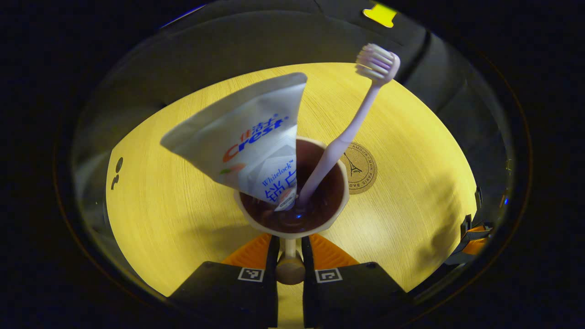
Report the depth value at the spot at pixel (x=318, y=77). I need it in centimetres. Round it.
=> I'd say 30 cm.
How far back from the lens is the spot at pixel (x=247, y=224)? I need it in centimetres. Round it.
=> Somewhere near 17 cm.
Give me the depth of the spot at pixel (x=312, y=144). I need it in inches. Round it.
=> Looks like 4 in.
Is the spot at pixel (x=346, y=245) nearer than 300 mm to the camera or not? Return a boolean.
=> true
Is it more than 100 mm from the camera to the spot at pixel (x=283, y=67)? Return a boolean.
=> true
